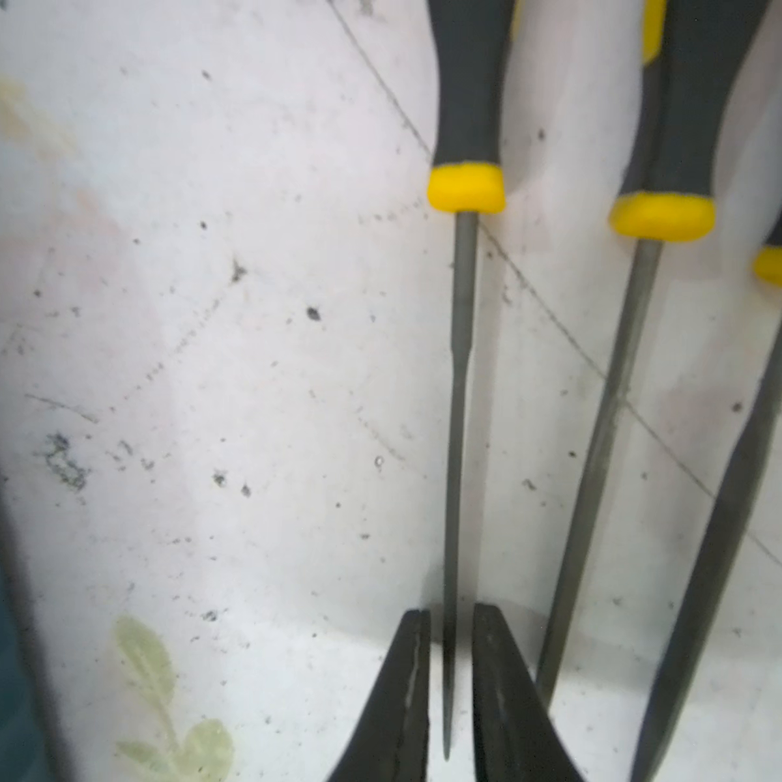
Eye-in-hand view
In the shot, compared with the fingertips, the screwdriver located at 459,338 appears higher.
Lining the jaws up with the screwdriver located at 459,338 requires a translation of 2 millimetres right and 58 millimetres up.
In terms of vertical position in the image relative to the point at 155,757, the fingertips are further up.
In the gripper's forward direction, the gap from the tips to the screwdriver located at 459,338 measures 14 millimetres.
